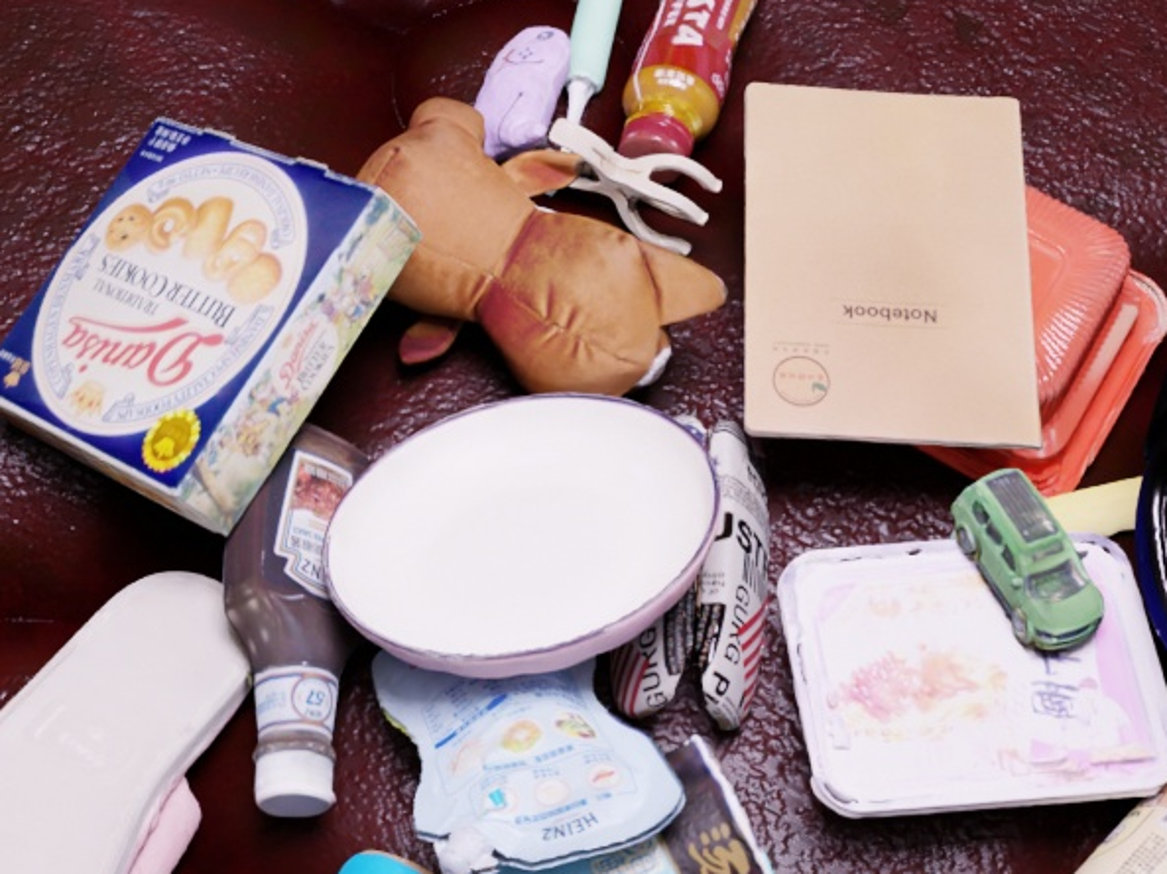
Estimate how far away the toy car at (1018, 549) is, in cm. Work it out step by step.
Endpoints: (976, 480), (1081, 645)
True size ≈ 9.2 cm
Size in the image = √((1081 − 976)² + (645 − 480)²) = 196 px
Focal length ≈ 1810 px
Depth = focal length × true size ÷ size in the image = 1810 × 9.2 ÷ 196 = 85.0 cm
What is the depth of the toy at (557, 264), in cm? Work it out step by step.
Endpoints: (374, 149), (651, 379)
True size ≈ 19.0 cm
Size in the image = √((651 − 374)² + (379 − 149)²) = 360 px
Depth = focal length × true size ÷ size in the image = 1810 × 19.0 ÷ 360 = 95.5 cm
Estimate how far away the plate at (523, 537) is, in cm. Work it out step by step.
Endpoints: (327, 532), (714, 529)
True size ≈ 18.5 cm
Size in the image = √((714 − 327)² + (532 − 529)²) = 387 px
Depth = focal length × true size ÷ size in the image = 1810 × 18.5 ÷ 387 = 86.5 cm
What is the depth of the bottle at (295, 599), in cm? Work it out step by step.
Endpoints: (307, 426), (272, 816)
True size ≈ 19.0 cm
Size in the image = √((307 − 272)² + (816 − 426)²) = 392 px
Depth = focal length × true size ÷ size in the image = 1810 × 19.0 ÷ 392 = 87.7 cm
